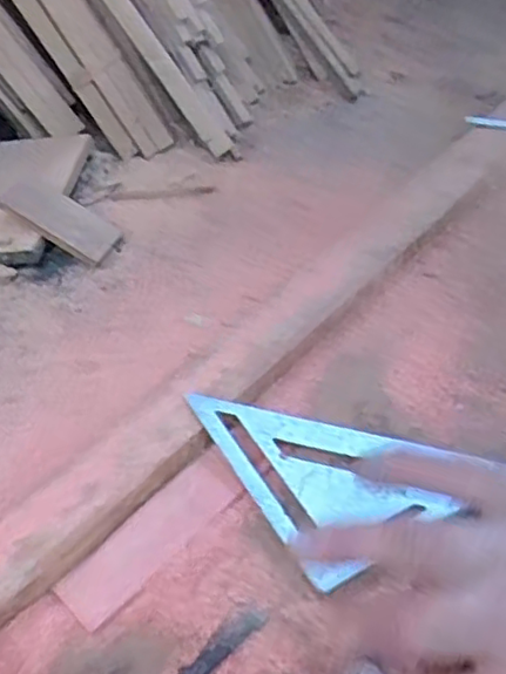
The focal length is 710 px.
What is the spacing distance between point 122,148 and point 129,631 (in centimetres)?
103.1

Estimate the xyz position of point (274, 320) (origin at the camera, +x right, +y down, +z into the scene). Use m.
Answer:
(0.028, -0.028, 1.094)

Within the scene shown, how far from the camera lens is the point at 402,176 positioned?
4.679 ft

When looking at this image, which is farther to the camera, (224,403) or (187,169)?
(187,169)

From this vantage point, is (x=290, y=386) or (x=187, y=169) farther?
(x=187, y=169)

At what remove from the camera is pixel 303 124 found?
158.8cm

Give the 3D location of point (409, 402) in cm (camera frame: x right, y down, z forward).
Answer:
(20.3, 8.3, 100.3)

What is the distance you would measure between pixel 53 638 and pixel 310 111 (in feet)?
4.156

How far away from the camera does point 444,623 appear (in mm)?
279

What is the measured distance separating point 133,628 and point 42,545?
13.9 centimetres

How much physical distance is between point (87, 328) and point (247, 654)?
0.554 metres

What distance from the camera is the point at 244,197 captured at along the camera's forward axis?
1375 millimetres

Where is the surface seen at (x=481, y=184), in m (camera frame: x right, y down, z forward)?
(0.413, -0.285, 1.352)

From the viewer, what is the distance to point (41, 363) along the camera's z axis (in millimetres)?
1079

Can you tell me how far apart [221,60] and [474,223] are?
65.0cm

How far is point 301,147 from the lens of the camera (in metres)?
1.519

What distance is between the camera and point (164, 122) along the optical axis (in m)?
1.515

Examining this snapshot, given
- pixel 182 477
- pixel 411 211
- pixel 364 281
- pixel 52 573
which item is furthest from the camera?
pixel 411 211

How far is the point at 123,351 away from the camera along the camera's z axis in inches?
43.13

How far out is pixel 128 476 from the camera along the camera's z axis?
895 mm

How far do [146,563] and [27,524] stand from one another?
148 millimetres

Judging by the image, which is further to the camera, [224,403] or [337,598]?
[224,403]

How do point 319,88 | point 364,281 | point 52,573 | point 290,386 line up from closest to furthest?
point 52,573 < point 290,386 < point 364,281 < point 319,88
